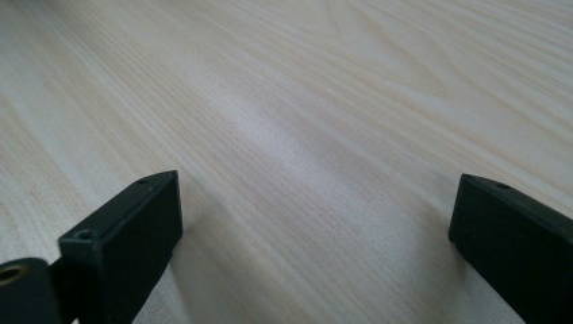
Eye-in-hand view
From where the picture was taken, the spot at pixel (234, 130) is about 119 millimeters away.
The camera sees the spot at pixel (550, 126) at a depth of 120 millimeters.
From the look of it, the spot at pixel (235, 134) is 118 millimeters from the camera.
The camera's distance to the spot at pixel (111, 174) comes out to 110 millimeters.
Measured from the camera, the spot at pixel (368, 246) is 98 millimeters away.
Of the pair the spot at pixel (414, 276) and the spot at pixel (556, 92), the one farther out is the spot at pixel (556, 92).
